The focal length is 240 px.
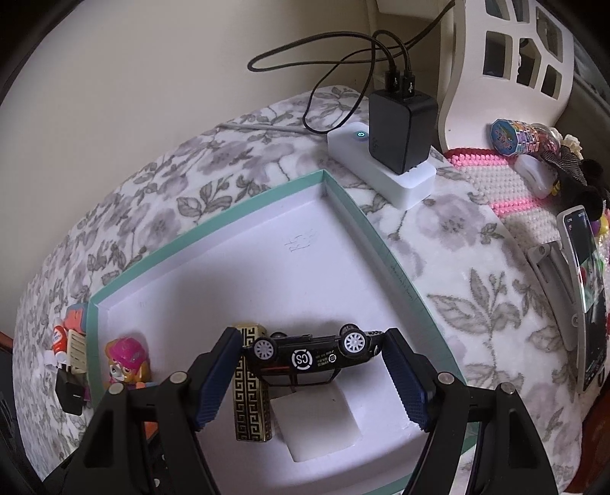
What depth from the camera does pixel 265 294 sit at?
17.6 cm

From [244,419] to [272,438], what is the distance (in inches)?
1.03

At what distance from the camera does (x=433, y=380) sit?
2.76 inches

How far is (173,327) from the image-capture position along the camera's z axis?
0.176 metres

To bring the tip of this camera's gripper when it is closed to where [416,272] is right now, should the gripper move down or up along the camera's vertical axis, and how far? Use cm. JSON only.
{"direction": "up", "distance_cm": 3.3}

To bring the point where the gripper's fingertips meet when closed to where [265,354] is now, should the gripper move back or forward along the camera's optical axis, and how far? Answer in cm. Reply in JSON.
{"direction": "back", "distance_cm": 2.5}

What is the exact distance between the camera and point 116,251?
0.243 metres

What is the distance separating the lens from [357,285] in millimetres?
167

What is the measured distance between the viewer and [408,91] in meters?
0.118

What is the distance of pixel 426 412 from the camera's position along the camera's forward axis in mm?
61

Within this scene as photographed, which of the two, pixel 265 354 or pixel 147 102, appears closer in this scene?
pixel 265 354

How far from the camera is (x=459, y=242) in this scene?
6.69 inches

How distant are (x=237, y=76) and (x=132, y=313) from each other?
403mm

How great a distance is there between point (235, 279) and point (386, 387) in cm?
14.1

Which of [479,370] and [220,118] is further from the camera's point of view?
[220,118]

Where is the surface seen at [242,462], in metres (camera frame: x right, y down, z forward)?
(-0.048, 0.138, 0.119)

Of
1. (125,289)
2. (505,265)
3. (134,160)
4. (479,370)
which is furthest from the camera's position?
(134,160)

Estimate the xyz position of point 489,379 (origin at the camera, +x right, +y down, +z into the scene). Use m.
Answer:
(0.130, 0.080, 0.118)

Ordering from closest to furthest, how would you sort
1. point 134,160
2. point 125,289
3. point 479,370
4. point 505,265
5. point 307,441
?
1. point 307,441
2. point 479,370
3. point 505,265
4. point 125,289
5. point 134,160

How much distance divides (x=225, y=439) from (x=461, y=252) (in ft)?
0.771

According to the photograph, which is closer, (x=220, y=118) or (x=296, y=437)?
(x=296, y=437)

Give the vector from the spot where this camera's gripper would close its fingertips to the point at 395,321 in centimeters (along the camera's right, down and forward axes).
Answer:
(5.8, 0.0, 2.1)

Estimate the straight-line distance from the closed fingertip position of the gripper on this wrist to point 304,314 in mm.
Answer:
35

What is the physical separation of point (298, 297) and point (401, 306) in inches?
2.90

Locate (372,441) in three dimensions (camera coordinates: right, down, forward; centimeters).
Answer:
(4.0, 11.1, 11.7)

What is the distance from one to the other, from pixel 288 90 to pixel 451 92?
11.79 inches

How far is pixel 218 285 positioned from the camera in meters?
0.187
